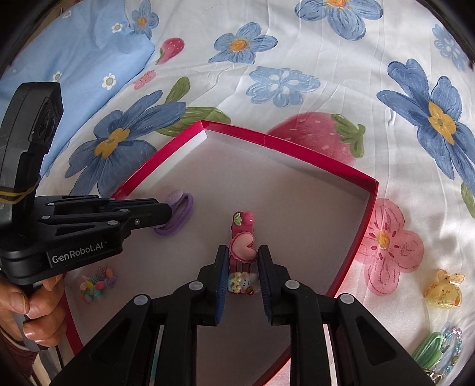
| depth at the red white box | 13.9 cm |
